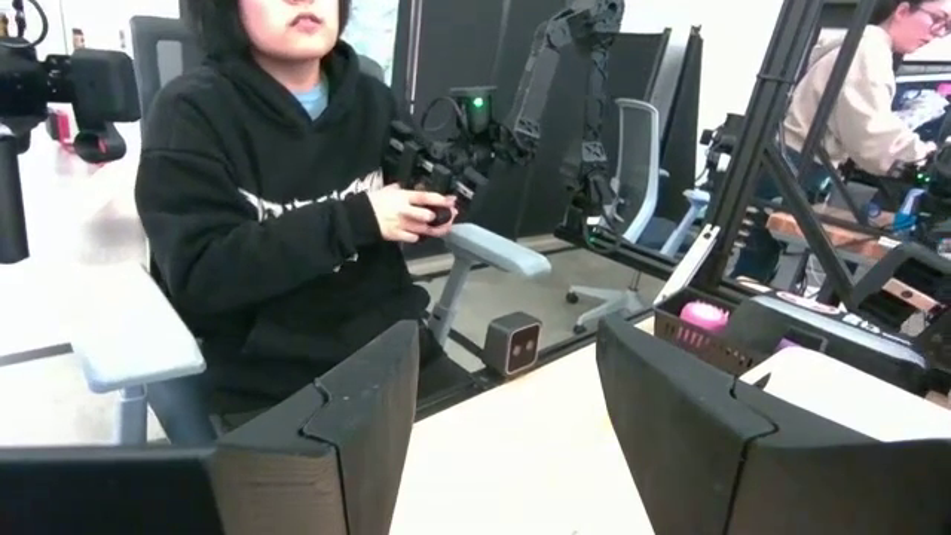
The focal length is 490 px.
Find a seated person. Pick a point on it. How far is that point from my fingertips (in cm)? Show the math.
Where the fingertips would meet: at (521, 351), depth ≈ 10.9 cm
Seated person: at (290, 223), depth ≈ 56.3 cm
Ahead = object depth − fingertip depth = 56.3 − 10.9 = 45.4 cm
Right of the fingertips ≈ -22.4 cm
Down from the fingertips ≈ -7.1 cm
Total distance = √(ahead² + right² + down²) = √(45.4² + (-22.4)² + (-7.1)²) = 51.1 cm
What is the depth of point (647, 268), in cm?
81.7
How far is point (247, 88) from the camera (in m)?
0.57
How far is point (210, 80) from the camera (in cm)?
56.2
